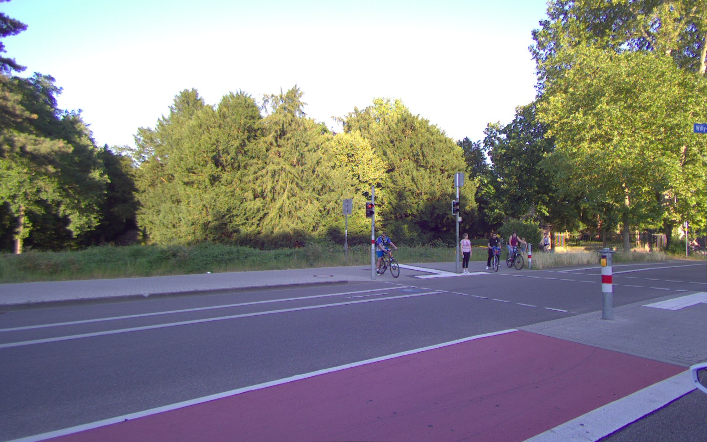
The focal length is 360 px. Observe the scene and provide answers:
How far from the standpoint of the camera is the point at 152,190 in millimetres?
37889

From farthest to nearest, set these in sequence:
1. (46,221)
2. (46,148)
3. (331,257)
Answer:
(46,221), (46,148), (331,257)

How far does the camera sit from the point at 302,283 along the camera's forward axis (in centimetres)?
1195

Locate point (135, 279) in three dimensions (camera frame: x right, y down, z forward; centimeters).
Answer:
(-742, 179, 1221)

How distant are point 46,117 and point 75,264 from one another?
96.6 ft

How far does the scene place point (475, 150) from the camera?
5986 centimetres

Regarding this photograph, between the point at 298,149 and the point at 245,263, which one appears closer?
the point at 245,263

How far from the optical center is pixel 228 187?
33.7m

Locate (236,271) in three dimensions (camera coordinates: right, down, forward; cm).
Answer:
(-476, 183, 1441)

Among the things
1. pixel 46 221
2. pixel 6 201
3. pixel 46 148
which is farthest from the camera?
pixel 46 221

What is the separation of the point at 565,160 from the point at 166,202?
36491 mm

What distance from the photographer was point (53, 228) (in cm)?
4660

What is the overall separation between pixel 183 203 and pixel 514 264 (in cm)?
2821

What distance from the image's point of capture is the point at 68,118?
3582 centimetres

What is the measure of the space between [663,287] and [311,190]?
92.5 feet

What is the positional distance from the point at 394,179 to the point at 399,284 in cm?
2953

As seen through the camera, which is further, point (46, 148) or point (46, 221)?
point (46, 221)

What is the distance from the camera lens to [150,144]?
1638 inches

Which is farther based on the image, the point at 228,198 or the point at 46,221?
the point at 46,221

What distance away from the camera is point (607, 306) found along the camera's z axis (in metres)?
7.62

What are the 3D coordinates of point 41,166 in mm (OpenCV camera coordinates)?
(-24765, -4291, 28496)

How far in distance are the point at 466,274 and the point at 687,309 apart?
24.6 feet

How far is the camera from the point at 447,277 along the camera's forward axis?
1323 centimetres
